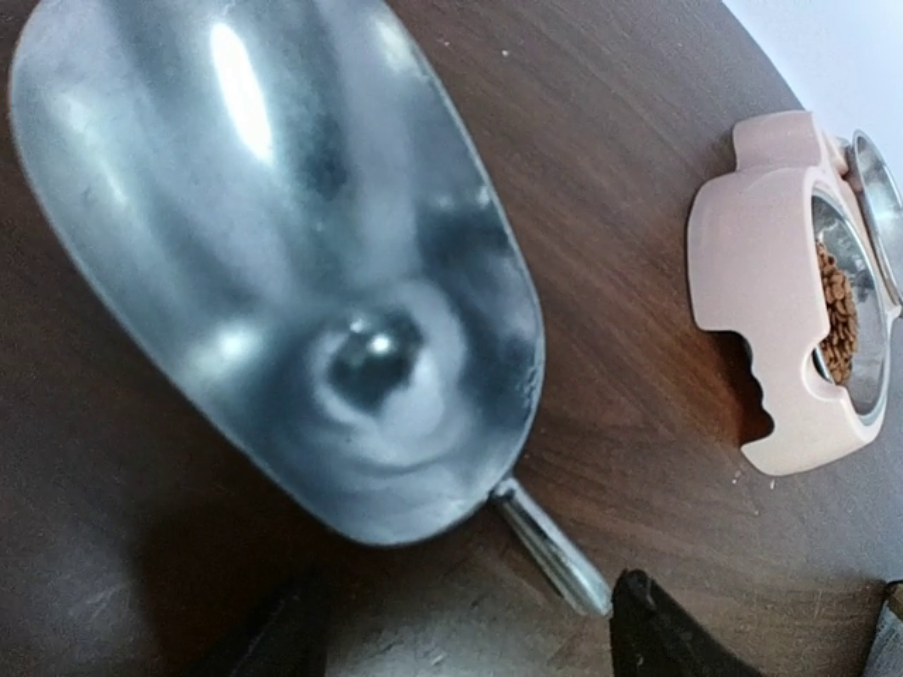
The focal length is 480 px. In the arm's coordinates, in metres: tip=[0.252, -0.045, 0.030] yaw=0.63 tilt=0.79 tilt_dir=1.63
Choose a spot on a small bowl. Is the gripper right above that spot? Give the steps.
Small bowl: at (835, 232)
Going straight down, the gripper lands at: (428, 577)
Error right in the image ≈ 0.216 m
Error up in the image ≈ 0.140 m
Image right, in the arm's axes = (cos(yaw), sin(yaw)) = (cos(0.63), sin(0.63)) = (0.808, 0.589)
Image up, in the arm's axes = (-sin(yaw), cos(yaw)) = (-0.589, 0.808)
Move = error right × image right + error up × image up = 0.216 × (0.808, 0.589) + 0.140 × (-0.589, 0.808) = (0.092, 0.240) m
Goal = tip + move = (0.252, -0.045) + (0.092, 0.240) = (0.344, 0.195) m
Distance to move = √(0.092² + 0.240²) = 0.257 m
Lined up (within 0.02 m)? 0.257 ≥ 0.02, so no
